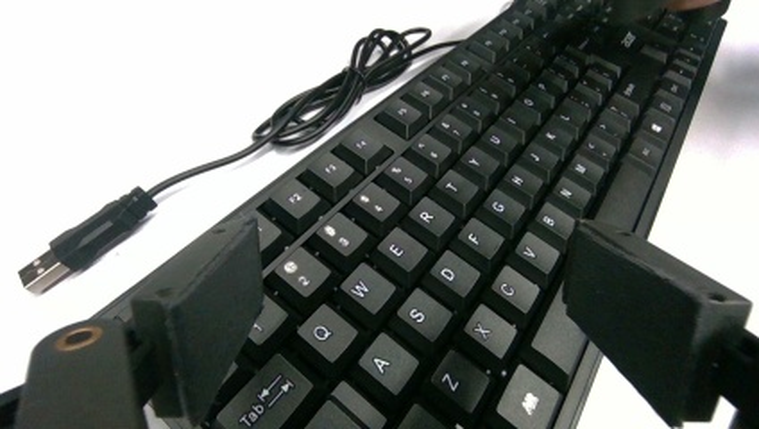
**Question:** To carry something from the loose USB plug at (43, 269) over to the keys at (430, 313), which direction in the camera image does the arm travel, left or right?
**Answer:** right

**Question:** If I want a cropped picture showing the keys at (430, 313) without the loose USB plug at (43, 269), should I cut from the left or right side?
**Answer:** left

